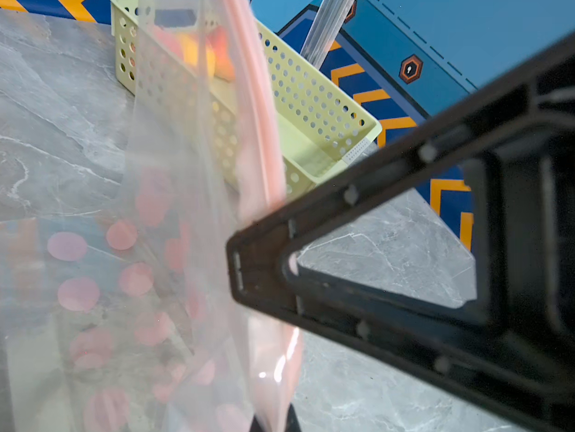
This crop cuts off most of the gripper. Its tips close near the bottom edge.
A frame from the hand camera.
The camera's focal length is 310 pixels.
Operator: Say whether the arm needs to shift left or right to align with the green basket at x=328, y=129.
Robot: right
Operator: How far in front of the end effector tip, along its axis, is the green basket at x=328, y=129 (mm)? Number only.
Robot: 427
